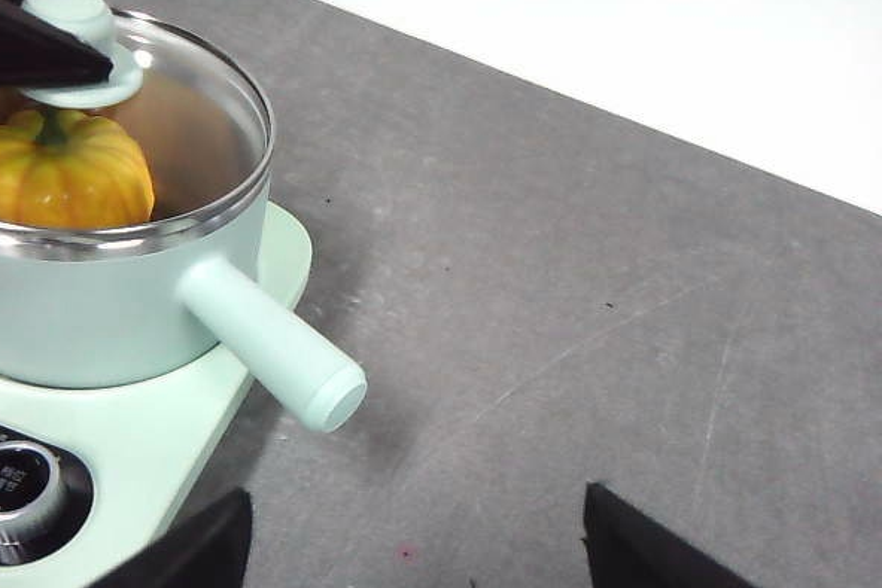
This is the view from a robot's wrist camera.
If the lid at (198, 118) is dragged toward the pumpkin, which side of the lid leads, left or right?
left

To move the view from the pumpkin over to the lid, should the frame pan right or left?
right

